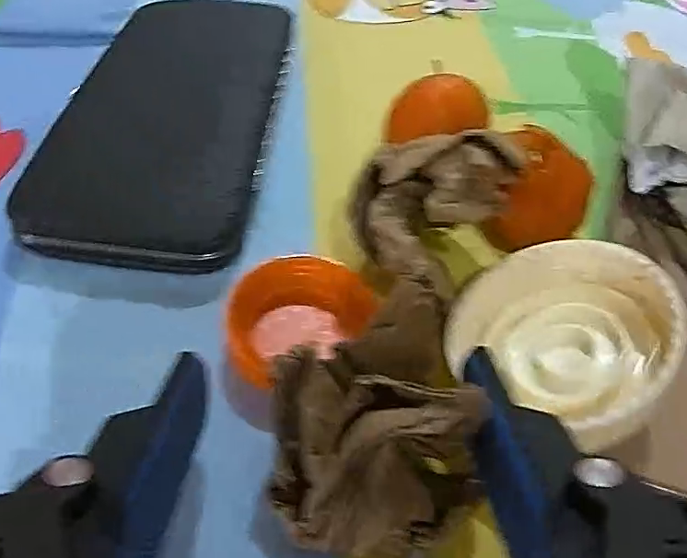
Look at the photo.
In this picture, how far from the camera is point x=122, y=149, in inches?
7.0
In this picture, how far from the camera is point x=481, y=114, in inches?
7.9
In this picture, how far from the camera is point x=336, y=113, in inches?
8.7
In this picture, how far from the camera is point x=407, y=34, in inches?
10.4
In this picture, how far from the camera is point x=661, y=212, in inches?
7.1
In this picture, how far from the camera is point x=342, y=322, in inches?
6.2
